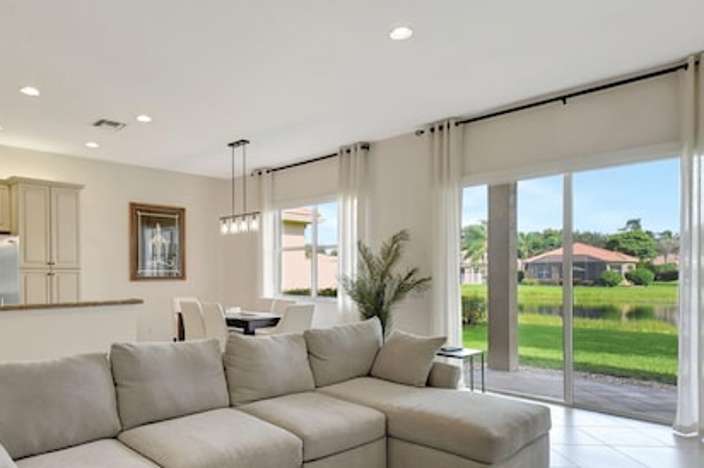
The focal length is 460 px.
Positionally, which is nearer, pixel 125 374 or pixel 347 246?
pixel 125 374

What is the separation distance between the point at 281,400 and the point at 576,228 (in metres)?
3.42

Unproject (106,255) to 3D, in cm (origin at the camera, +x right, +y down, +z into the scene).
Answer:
(-362, 31, 630)

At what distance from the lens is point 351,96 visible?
180 inches

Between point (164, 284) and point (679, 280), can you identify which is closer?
point (679, 280)

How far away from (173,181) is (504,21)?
18.2ft

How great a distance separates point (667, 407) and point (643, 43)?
3051 mm

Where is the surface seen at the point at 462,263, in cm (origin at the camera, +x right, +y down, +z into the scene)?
(118, 36, 546)

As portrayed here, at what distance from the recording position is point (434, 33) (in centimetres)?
346

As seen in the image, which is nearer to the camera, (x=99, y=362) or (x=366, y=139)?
(x=99, y=362)

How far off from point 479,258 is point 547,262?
2.29 ft

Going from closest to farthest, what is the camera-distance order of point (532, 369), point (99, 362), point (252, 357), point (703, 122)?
point (99, 362) < point (252, 357) < point (703, 122) < point (532, 369)

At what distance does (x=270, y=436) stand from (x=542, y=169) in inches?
152

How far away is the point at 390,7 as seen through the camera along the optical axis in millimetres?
3066

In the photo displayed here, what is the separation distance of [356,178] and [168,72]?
10.00ft

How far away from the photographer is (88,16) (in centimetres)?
282

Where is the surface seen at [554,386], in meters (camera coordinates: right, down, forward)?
(2.01, 1.59, 5.03)

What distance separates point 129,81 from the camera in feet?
12.5

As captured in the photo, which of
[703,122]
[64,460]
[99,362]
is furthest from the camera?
[703,122]

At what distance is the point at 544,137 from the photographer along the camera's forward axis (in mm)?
4983

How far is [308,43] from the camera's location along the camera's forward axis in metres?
3.43

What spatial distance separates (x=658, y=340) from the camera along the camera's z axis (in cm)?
453

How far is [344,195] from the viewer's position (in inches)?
252
